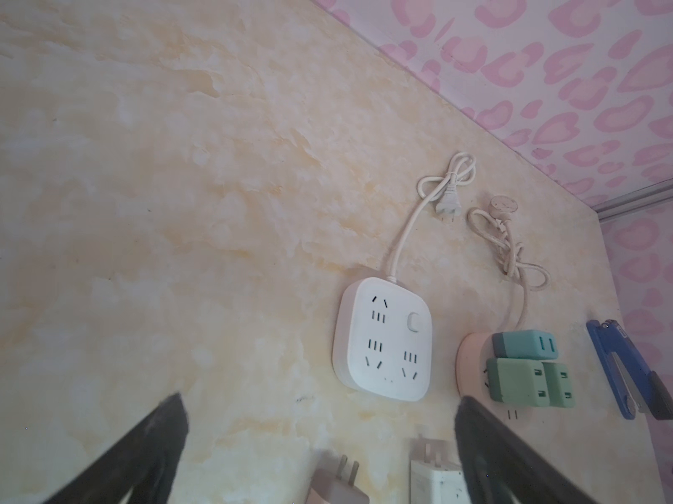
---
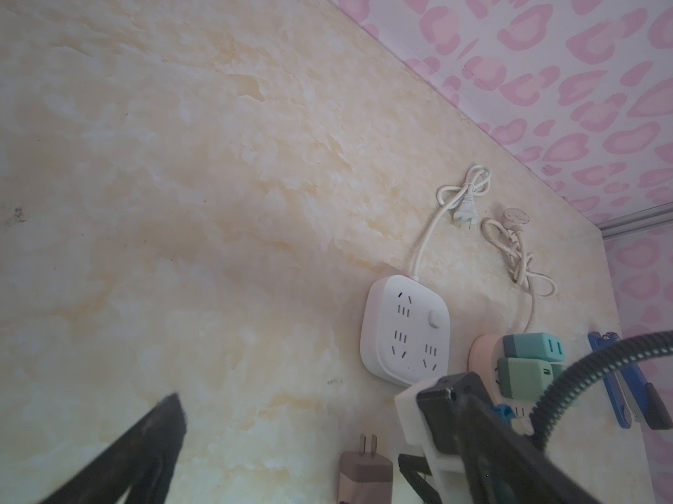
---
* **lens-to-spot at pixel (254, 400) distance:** 22.6 cm.
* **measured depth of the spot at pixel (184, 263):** 22.4 cm.
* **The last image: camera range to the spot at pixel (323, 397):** 25.8 cm.
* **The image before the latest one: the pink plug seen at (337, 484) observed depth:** 21.4 cm.
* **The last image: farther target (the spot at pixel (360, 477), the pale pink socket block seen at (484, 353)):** The pale pink socket block seen at (484, 353).
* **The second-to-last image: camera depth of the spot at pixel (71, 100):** 21.2 cm.
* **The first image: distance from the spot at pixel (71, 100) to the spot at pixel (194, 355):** 21.5 cm.
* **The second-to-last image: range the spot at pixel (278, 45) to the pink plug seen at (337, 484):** 42.8 cm.
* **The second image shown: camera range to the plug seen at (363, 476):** 23.0 cm.
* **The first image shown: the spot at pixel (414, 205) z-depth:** 38.7 cm.
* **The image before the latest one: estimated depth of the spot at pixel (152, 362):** 19.5 cm.
